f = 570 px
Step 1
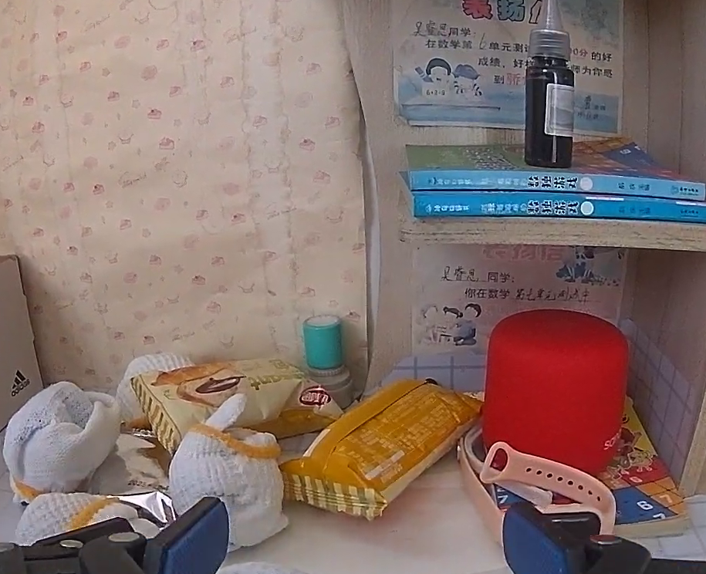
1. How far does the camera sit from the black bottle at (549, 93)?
Estimated at 24.1 centimetres.
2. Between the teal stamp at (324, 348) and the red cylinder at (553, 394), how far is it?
~16.6 centimetres
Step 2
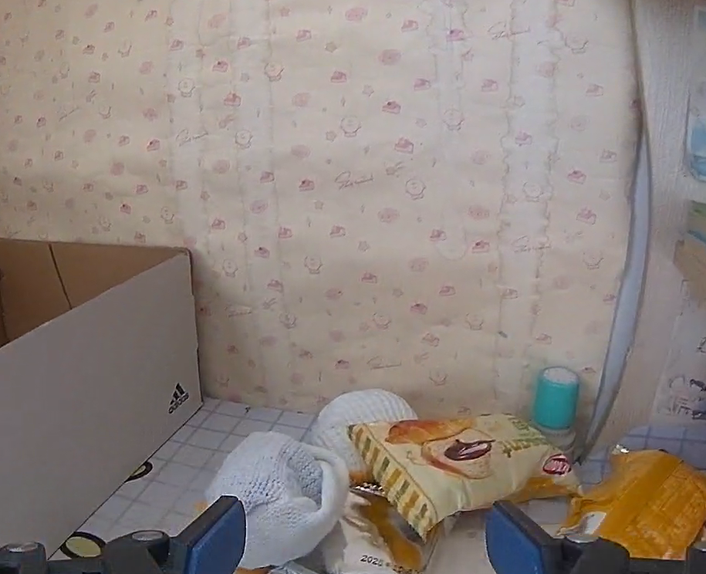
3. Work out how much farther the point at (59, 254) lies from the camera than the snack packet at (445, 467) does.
About 14.6 centimetres further away.
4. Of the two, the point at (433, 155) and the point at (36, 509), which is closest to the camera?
That's the point at (36, 509).
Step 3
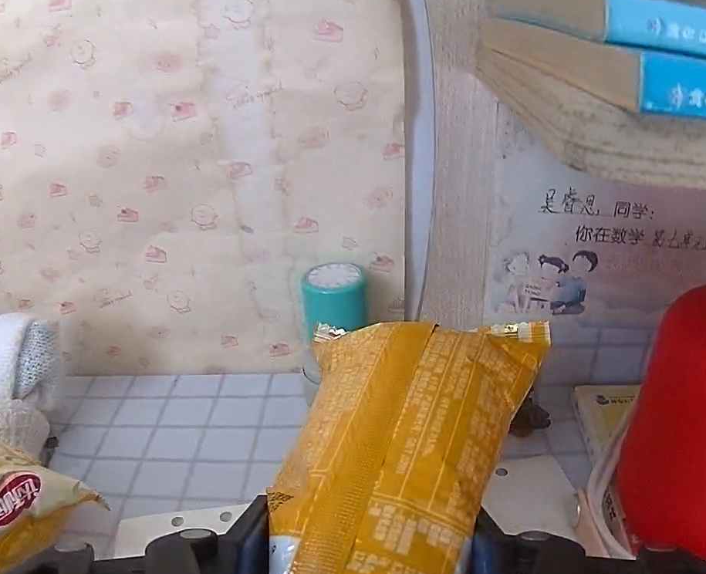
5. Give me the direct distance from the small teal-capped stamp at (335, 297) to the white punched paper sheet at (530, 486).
I get 10.3 centimetres.
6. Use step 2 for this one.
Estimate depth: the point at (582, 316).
I'd estimate 32.2 centimetres.
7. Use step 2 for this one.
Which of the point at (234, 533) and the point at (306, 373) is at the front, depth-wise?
The point at (234, 533) is nearer.
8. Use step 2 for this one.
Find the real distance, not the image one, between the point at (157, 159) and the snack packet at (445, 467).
~25.8 centimetres
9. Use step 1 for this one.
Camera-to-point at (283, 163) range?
36.3 centimetres from the camera.
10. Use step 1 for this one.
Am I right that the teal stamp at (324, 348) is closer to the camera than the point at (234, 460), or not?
No
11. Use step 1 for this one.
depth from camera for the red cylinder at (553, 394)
About 25.4 centimetres from the camera.
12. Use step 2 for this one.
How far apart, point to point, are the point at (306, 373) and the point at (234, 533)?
That's roughly 27.2 centimetres.
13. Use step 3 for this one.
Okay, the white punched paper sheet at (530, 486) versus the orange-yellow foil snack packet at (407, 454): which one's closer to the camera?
The orange-yellow foil snack packet sits closer.
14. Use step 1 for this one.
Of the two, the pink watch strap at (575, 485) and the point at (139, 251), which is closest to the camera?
The pink watch strap at (575, 485), by the look of it.
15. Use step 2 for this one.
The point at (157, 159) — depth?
It's roughly 35.4 centimetres from the lens.
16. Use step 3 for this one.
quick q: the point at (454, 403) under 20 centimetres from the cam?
Yes
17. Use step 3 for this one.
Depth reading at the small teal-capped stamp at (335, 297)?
That's 22.2 centimetres.
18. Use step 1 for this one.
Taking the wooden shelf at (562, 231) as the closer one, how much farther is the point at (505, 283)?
I'd say 12.3 centimetres.
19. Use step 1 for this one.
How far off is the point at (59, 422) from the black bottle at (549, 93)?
approx 27.6 centimetres
